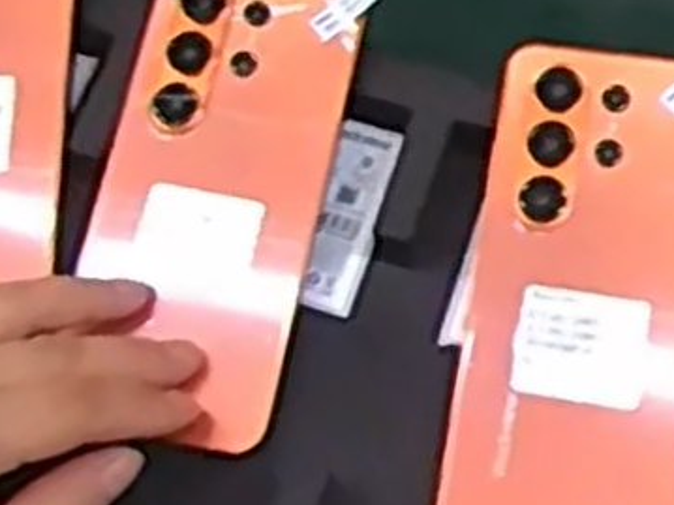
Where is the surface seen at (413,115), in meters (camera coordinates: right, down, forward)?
(0.027, -0.048, 0.507)

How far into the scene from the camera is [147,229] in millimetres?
495

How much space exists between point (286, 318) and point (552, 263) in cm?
9.2

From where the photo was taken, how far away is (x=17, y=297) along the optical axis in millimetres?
462

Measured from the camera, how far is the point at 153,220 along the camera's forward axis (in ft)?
1.627

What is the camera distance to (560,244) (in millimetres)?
480

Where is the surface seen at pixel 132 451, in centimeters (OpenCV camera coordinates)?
(-6.3, 6.1, 45.4)

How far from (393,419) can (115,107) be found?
14.8cm

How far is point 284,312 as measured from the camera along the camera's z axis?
493 millimetres

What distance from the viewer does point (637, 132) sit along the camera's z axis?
0.485m

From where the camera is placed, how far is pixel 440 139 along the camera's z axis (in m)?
0.503

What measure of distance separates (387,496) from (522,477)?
1.72 inches

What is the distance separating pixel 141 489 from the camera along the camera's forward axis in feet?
1.518

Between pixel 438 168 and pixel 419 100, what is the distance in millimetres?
26

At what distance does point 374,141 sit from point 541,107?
0.219 ft

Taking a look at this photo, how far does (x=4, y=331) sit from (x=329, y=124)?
130 mm

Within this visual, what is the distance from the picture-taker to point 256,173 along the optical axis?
0.498 metres

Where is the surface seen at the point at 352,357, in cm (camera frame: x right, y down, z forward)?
(0.5, 3.5, 49.2)
